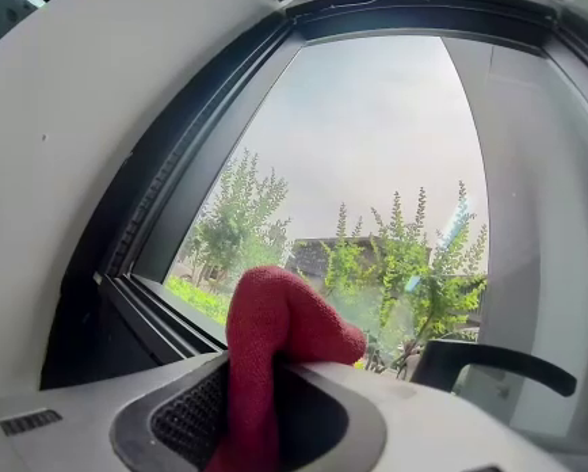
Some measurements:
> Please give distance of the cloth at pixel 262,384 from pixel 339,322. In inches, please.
1.8 in
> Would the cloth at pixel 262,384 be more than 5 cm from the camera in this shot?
yes
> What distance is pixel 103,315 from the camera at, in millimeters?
167 mm
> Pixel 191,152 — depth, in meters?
0.267 m
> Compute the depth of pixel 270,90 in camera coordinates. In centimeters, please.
40.4 cm
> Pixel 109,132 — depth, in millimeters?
187 mm
